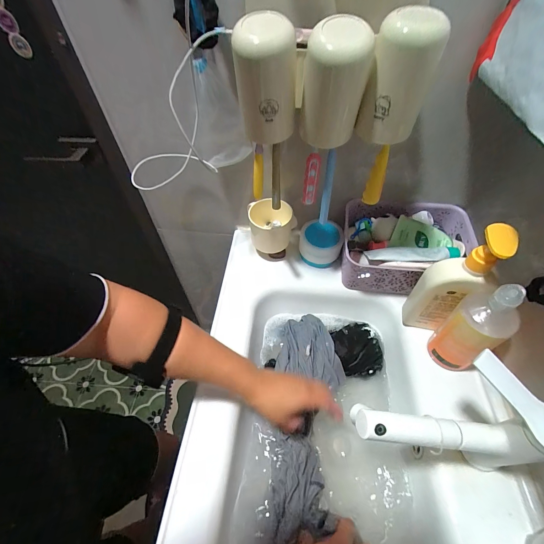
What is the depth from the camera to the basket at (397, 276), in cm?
54.9
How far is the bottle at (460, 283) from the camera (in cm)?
42.0
